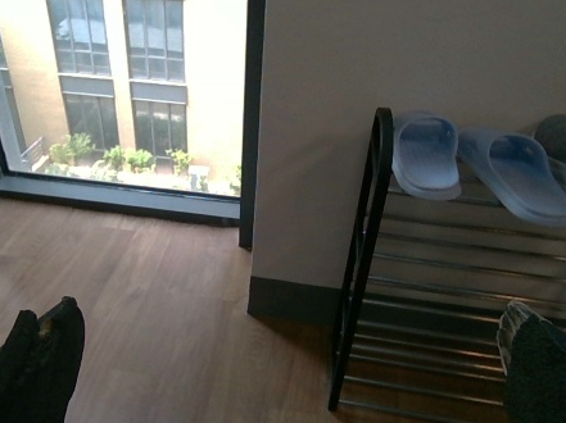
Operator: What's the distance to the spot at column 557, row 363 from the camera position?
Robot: Roughly 8.6 centimetres from the viewpoint.
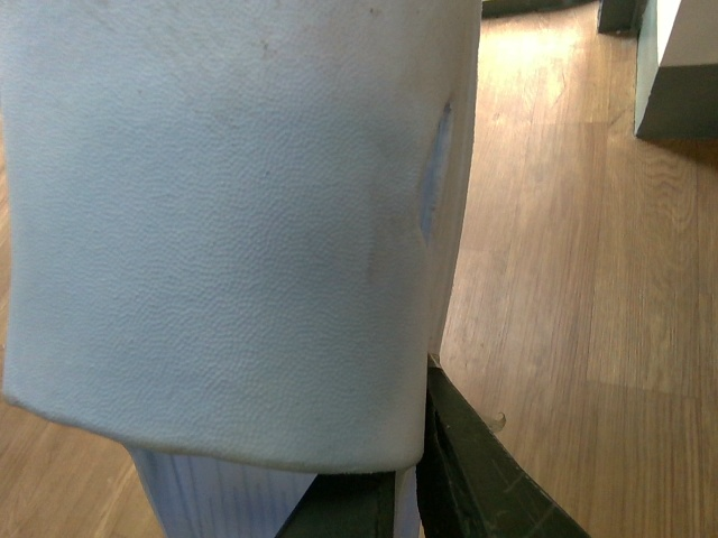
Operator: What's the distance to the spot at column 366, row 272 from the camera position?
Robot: Roughly 6.2 centimetres from the viewpoint.
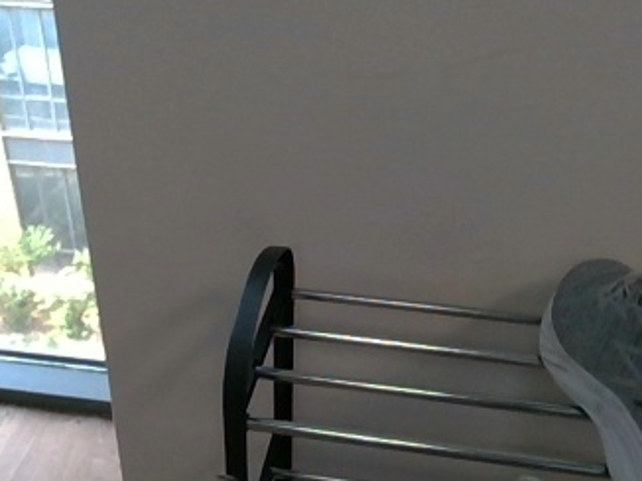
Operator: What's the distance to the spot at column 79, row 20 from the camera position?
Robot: Roughly 63.2 centimetres from the viewpoint.
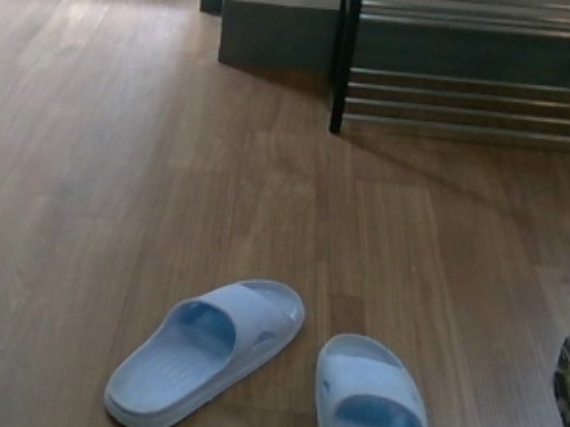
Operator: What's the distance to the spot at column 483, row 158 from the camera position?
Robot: Roughly 117.3 centimetres from the viewpoint.
